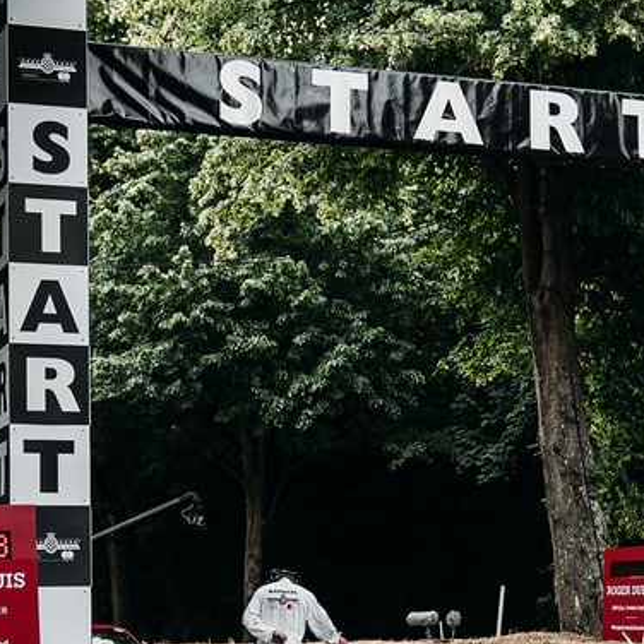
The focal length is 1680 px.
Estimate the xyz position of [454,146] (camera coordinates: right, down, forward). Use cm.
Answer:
(102, -135, 1280)

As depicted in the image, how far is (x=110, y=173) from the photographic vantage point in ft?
97.5

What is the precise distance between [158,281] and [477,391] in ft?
22.0

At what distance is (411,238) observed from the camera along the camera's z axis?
29794mm

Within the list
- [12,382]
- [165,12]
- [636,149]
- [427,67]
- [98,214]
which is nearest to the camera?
[12,382]

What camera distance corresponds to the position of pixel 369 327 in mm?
29230

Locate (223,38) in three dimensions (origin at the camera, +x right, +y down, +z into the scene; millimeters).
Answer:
(-1179, -3394, 20033)

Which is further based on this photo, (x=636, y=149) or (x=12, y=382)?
(x=636, y=149)

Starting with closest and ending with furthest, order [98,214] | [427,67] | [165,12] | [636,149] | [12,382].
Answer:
1. [12,382]
2. [636,149]
3. [427,67]
4. [165,12]
5. [98,214]

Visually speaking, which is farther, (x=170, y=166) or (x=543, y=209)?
(x=170, y=166)

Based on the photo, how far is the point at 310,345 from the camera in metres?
29.1

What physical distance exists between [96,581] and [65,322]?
27689mm

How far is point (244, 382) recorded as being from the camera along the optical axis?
2926cm

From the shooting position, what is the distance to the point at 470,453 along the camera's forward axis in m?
30.2

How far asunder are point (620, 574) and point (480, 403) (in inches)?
589

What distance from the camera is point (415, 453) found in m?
30.1

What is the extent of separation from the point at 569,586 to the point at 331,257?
1084 centimetres

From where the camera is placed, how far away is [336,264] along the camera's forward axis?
2922cm

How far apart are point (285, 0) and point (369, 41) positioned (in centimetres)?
208

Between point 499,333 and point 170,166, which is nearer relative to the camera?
point 499,333

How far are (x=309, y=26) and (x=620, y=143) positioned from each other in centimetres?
791

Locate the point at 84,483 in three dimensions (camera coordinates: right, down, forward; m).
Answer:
(-1.52, 1.03, 10.77)

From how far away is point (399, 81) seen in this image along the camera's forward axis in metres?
12.7
